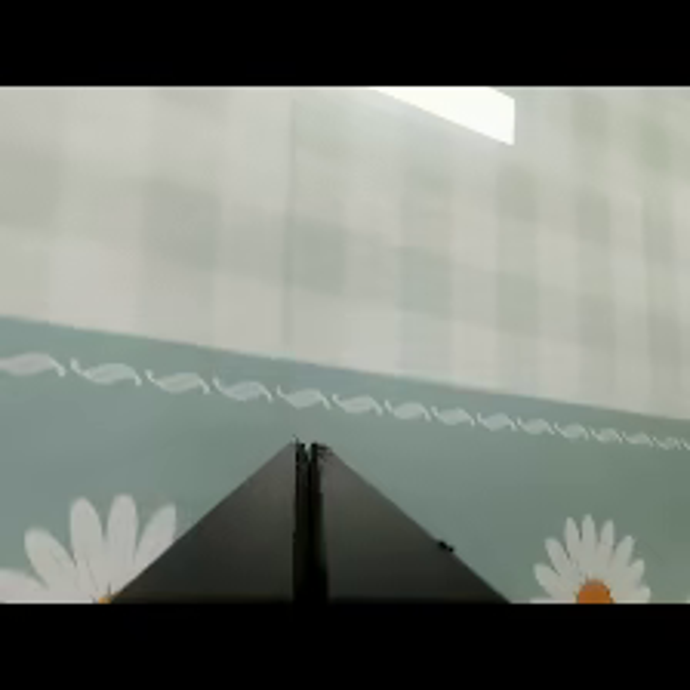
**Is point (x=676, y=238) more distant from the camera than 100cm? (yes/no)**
No

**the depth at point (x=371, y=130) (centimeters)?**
Approx. 44.4cm

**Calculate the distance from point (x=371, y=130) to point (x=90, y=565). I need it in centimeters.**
Approx. 28.9cm

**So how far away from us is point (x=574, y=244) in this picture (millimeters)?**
Approx. 529mm

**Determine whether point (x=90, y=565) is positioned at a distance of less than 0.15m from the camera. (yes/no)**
No

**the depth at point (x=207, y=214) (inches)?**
Approx. 14.9in

